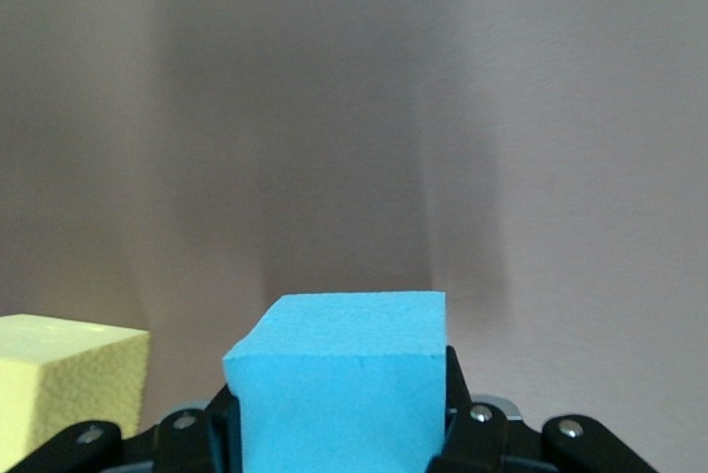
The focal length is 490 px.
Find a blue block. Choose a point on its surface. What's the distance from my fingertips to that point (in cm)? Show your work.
Where the fingertips would meet: at (352, 368), depth ~ 16.4 cm
Blue block: at (338, 375), depth ~ 11.3 cm
Ahead = object depth - fingertip depth = 11.3 - 16.4 = -5.1 cm
Right of the fingertips ~ 0.0 cm
Down from the fingertips ~ -1.7 cm
Distance = sqrt(ahead**2 + right**2 + down**2) = sqrt((-5.1)**2 + 0.0**2 + (-1.7)**2) = 5.4 cm
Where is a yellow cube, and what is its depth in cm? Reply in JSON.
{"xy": [52, 372], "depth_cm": 15.6}
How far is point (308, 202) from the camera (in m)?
0.210
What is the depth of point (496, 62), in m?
0.208
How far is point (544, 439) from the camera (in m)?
0.106
